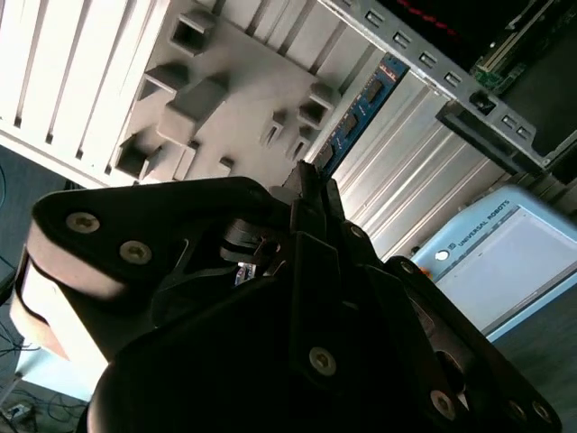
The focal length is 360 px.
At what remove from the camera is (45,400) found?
2.19 m

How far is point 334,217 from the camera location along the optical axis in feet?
0.45

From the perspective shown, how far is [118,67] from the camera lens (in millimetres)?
404

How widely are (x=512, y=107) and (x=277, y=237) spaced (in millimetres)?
366

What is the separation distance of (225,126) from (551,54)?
35.2 cm

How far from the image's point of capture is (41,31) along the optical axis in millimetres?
388

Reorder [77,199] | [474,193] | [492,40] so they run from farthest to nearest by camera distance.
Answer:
[474,193]
[492,40]
[77,199]

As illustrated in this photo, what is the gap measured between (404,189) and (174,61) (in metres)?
0.32

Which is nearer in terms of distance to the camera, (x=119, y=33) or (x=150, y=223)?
(x=150, y=223)

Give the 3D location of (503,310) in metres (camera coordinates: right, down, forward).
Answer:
(0.332, 0.149, 0.544)

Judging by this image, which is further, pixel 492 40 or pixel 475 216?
pixel 475 216

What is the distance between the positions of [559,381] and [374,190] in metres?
2.27

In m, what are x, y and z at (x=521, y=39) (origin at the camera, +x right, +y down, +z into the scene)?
(0.233, -0.174, 0.352)

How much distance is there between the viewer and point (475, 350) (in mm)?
96

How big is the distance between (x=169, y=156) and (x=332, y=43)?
0.782 ft

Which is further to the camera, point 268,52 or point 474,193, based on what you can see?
point 474,193

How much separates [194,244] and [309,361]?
50mm

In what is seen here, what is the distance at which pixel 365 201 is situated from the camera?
480mm

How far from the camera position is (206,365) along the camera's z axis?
0.06 meters

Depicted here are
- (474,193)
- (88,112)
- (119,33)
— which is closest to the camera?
(119,33)

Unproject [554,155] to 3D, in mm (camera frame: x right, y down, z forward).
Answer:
(199, -43, 263)

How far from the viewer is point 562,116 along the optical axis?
0.29 m

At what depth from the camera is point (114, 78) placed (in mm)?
412
